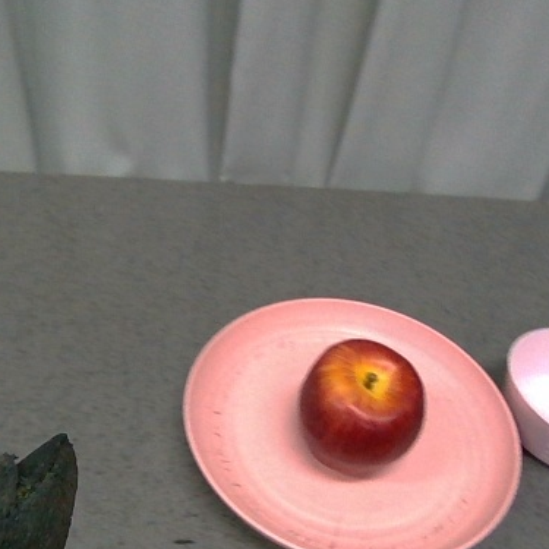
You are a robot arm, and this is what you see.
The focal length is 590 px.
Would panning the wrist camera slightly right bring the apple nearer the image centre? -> Yes.
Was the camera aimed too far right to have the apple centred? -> No.
